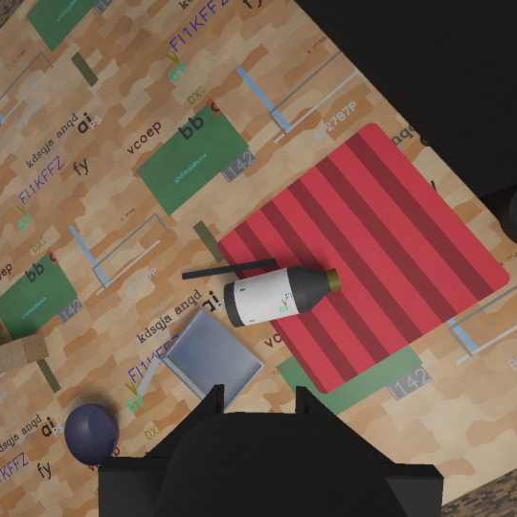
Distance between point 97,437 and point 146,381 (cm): 14.3
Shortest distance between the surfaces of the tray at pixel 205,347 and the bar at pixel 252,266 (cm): 4.5
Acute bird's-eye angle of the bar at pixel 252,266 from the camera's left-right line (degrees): 9
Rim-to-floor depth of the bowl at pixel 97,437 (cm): 2.9
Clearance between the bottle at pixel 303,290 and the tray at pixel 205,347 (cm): 2.4
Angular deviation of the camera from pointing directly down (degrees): 10
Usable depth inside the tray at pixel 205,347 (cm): 1.3
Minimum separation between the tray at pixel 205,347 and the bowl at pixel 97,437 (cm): 12.3
